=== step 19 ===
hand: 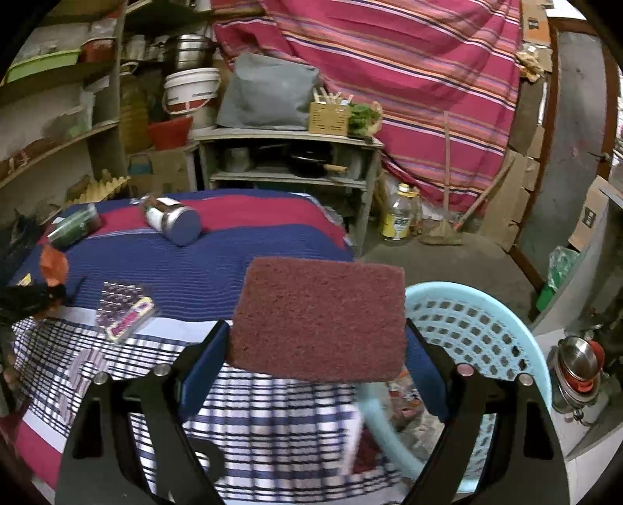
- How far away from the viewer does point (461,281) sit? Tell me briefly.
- The distance between the lens and point (461,281) is 105.6 cm.
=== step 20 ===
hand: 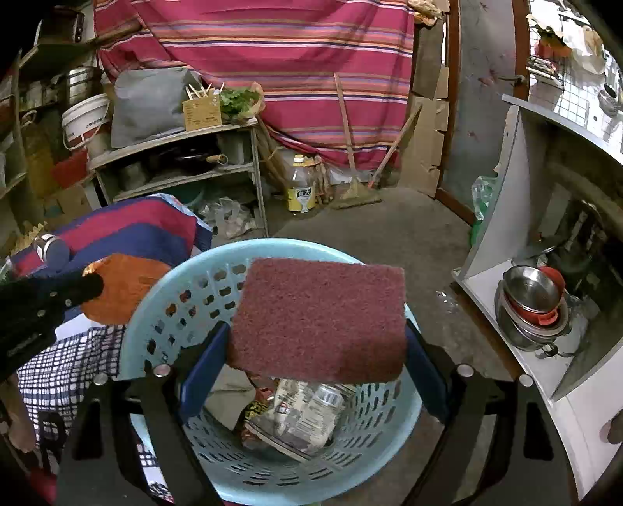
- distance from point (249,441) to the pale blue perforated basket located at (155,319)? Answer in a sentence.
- From point (249,441) to the pale blue perforated basket located at (155,319) it is 18.5 cm.
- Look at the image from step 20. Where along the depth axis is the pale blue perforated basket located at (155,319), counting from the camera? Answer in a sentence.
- The distance between the lens and the pale blue perforated basket located at (155,319) is 19.0 cm.
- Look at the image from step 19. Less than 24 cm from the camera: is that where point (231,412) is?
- yes
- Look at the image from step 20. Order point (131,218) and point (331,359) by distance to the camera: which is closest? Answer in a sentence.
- Of point (131,218) and point (331,359), nearest the camera position is point (331,359).
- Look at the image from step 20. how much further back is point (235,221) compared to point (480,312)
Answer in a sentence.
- The difference in camera distance, point (235,221) minus point (480,312), is 35.0 cm.
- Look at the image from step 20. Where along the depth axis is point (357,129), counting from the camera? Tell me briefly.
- The z-distance from the camera to point (357,129) is 130.1 cm.
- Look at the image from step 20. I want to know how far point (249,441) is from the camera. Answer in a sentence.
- Relative to the camera, point (249,441) sits at a depth of 22.3 cm.
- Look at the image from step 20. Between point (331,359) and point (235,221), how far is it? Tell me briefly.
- The 3D distance between point (235,221) and point (331,359) comes to 109.8 cm.
